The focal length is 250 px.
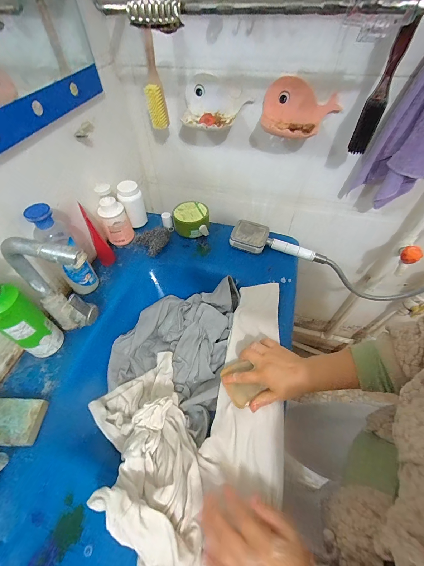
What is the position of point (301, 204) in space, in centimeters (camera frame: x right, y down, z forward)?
(26.4, -22.9, 73.0)

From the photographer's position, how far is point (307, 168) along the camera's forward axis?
63.9 centimetres

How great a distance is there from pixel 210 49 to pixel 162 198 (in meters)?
0.414

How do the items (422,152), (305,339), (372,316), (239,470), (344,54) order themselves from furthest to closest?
1. (305,339)
2. (372,316)
3. (422,152)
4. (344,54)
5. (239,470)

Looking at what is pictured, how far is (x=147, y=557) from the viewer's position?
0.998ft

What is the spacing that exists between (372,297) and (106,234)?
2.348 feet

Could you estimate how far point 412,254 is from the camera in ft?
1.960

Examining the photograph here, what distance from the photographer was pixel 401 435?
24.6 centimetres

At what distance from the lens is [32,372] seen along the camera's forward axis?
18.90 inches

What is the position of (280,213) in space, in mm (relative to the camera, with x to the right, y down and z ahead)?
(214, -215, 774)

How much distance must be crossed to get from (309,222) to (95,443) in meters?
0.767

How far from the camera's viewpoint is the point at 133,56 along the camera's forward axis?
21.92 inches

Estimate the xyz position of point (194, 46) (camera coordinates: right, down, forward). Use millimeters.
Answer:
(-35, -480, 504)

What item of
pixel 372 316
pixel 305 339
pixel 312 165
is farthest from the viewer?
pixel 305 339

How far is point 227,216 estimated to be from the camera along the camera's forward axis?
83.0 cm

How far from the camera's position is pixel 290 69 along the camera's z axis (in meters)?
0.521

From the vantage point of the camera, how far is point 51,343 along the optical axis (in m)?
0.482

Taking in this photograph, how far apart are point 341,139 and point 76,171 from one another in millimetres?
594

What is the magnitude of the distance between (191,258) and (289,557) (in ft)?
1.847

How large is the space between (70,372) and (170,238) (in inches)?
15.44

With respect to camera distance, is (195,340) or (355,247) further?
(355,247)

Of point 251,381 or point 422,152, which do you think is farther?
point 422,152

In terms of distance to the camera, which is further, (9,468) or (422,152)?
(422,152)
